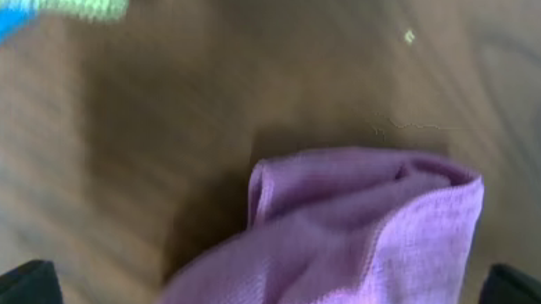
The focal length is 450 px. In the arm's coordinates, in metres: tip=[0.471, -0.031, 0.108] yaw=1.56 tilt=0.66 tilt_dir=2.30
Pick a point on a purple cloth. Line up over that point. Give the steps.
Purple cloth: at (322, 296)
Going straight down, the gripper lands at: (127, 194)
Offset right in the picture ≈ 0.070 m
Offset up in the picture ≈ -0.042 m
Picture right, in the arm's axes = (cos(yaw), sin(yaw)) = (cos(1.56), sin(1.56)) = (0.011, 1.000)
Picture up, in the arm's axes = (-sin(yaw), cos(yaw)) = (-1.000, 0.011)
Move = offset right · picture right + offset up · picture up = 0.070 · (0.011, 1.000) + (-0.042) · (-1.000, 0.011) = (0.043, 0.070) m
Target = tip + move = (0.471, -0.031) + (0.043, 0.070) = (0.514, 0.039) m
Distance to move = √(0.043² + 0.070²) = 0.082 m
Lined up to begin with (within 0.02 m)? 0.082 ≥ 0.02, so no
